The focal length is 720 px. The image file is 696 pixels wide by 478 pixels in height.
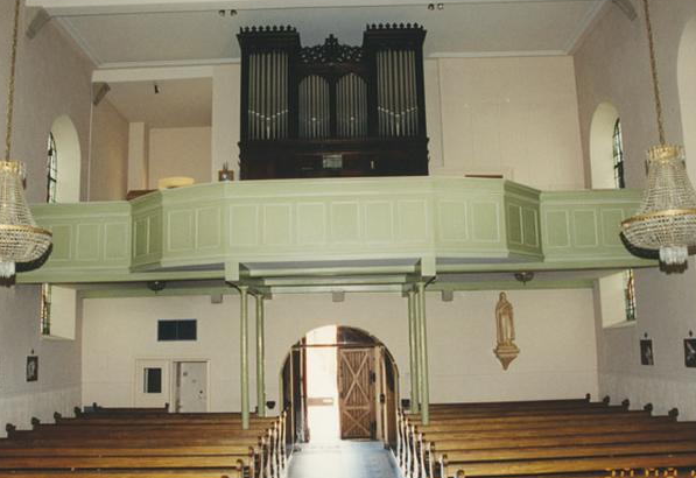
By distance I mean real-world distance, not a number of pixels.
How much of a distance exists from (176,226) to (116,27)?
218 inches

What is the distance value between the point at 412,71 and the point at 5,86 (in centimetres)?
685

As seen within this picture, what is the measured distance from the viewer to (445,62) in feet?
50.7

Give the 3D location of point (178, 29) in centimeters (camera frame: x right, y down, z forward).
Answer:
(-331, -410, 1405)

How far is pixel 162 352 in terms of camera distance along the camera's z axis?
15138mm

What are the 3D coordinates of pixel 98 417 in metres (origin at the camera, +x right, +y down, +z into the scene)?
(-4.33, 3.11, 12.56)

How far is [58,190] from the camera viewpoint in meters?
14.2

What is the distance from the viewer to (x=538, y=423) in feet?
31.9

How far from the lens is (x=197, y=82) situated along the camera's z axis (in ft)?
51.8

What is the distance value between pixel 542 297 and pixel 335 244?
667 centimetres

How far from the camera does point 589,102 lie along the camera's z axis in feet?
47.6

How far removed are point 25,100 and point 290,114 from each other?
444 cm

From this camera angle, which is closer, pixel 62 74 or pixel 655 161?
pixel 655 161

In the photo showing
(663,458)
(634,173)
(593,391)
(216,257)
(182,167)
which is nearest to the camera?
(663,458)

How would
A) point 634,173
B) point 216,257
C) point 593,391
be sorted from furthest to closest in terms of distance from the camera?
point 593,391
point 634,173
point 216,257

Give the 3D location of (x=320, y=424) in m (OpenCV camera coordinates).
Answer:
(-0.84, 5.60, 21.76)

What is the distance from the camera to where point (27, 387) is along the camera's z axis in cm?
1203

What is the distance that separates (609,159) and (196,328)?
917 centimetres

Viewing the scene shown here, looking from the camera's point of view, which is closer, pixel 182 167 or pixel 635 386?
pixel 635 386

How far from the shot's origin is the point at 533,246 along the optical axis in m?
10.7

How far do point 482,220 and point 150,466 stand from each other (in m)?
5.45

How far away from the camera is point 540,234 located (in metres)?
11.0

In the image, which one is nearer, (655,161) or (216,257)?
(655,161)
